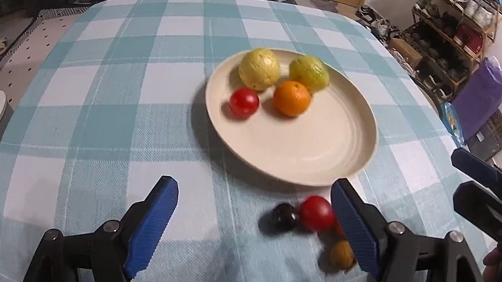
<question>If the image is revealed gradually from the bottom up, which of the red tomato at (244, 102) or the dark plum appears first?
A: the red tomato
B: the dark plum</question>
<answer>B</answer>
<question>To get the yellow fruit at (259, 68) sharp after focusing on the dark plum, would the focus have to move closer in?
A: no
B: yes</question>
<answer>A</answer>
<question>If a fog effect that thickens with distance were added to this image, which of the green-yellow fruit at (308, 72) or the dark plum would look more washed out?
A: the green-yellow fruit
B: the dark plum</question>
<answer>A</answer>
